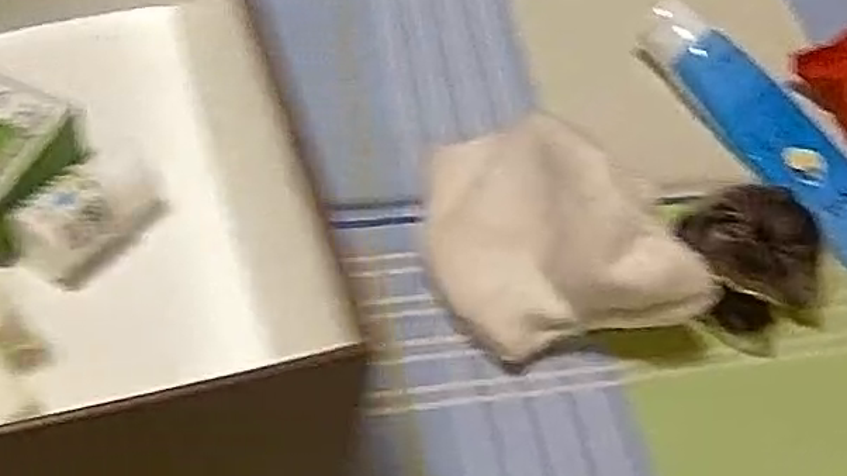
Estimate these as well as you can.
Roughly how far is the white cloth at pixel [546, 248] from the blue tube at pixel [757, 120] in the actual scene? Reply in plain English.
Answer:
Straight-line distance, the white cloth at pixel [546, 248] to the blue tube at pixel [757, 120]: 13.9 centimeters.
I'd like to know which is nearer the camera: the blue tube at pixel [757, 120] or the white cloth at pixel [546, 248]. Answer in a sentence.
Answer:
Comparing the blue tube at pixel [757, 120] and the white cloth at pixel [546, 248], the smaller distance from the camera belongs to the white cloth.
Set the gripper width for the white cloth at pixel [546, 248]: how wide is it? Answer in a sentence.
Answer:
The white cloth at pixel [546, 248] is approximately 7.9 centimeters in width.
